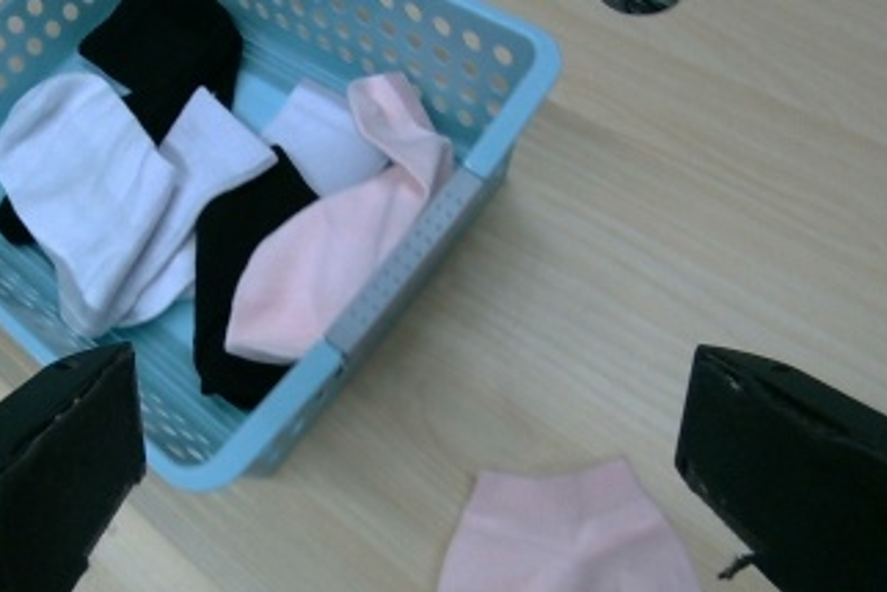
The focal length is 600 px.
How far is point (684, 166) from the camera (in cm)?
28.8
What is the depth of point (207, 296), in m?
0.273
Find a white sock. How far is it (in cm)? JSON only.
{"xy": [84, 172], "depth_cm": 31.3}
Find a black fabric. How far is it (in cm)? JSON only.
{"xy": [243, 216], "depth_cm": 28.5}
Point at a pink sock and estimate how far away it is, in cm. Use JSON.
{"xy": [566, 579], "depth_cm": 23.7}
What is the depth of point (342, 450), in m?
0.266
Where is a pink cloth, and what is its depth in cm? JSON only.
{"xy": [315, 260], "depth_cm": 26.6}
